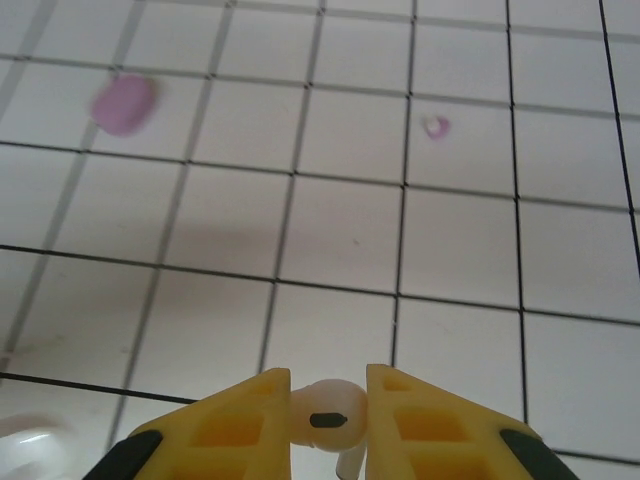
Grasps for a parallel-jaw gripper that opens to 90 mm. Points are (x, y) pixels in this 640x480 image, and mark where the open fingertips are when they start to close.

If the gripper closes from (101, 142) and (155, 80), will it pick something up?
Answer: Yes

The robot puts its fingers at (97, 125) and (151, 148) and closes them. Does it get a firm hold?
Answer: No

